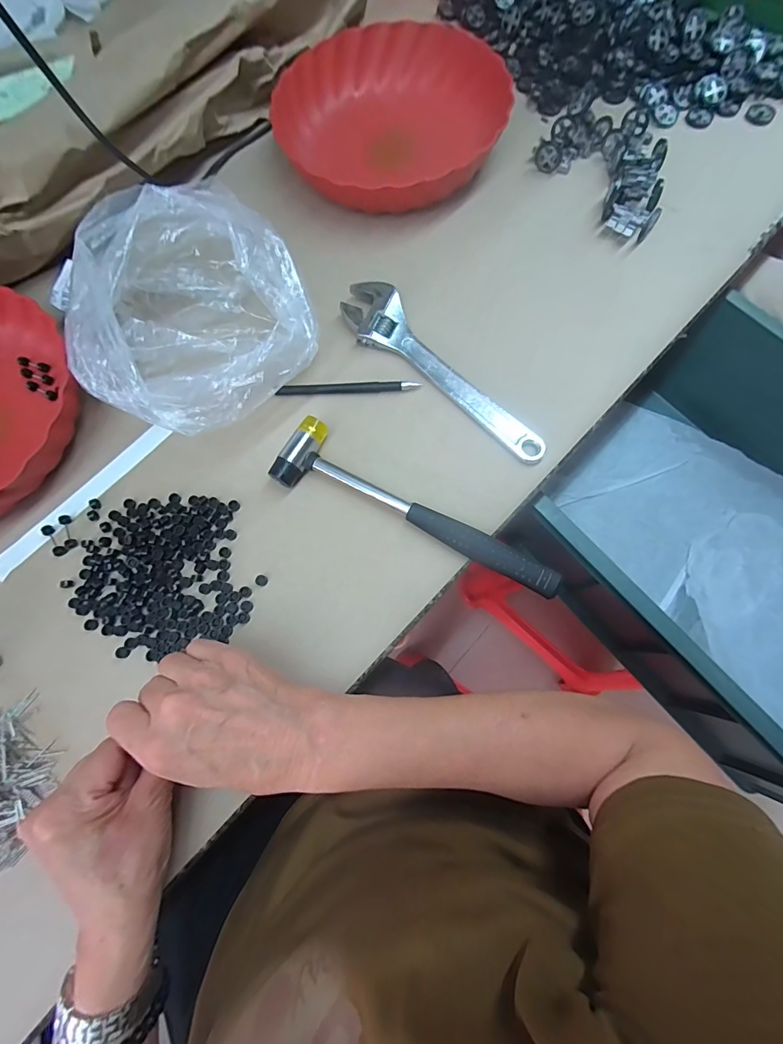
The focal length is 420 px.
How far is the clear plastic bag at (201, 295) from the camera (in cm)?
36.6
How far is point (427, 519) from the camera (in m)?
0.337
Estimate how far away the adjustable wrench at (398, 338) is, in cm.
38.4
